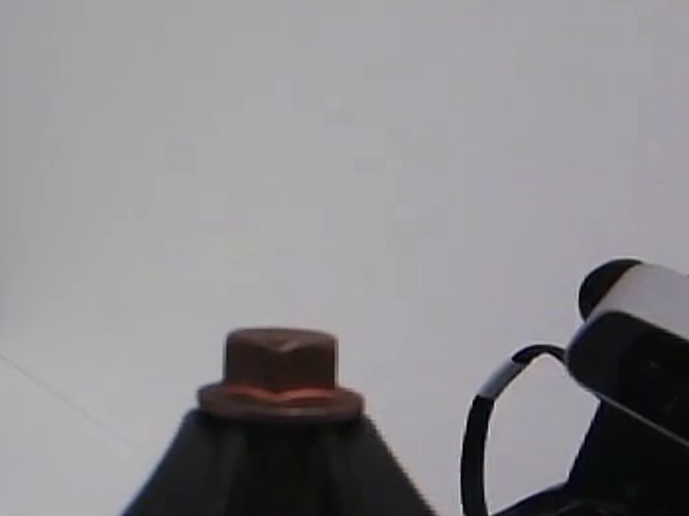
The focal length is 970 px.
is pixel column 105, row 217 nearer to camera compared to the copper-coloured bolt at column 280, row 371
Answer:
No
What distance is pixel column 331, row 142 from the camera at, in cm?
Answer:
73.5 centimeters
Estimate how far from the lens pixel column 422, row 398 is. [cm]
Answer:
74.5 centimeters
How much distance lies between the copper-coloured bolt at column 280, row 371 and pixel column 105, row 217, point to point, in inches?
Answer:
28.8 inches
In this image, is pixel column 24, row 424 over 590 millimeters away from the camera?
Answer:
Yes
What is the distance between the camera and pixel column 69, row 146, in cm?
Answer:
81.3 centimeters
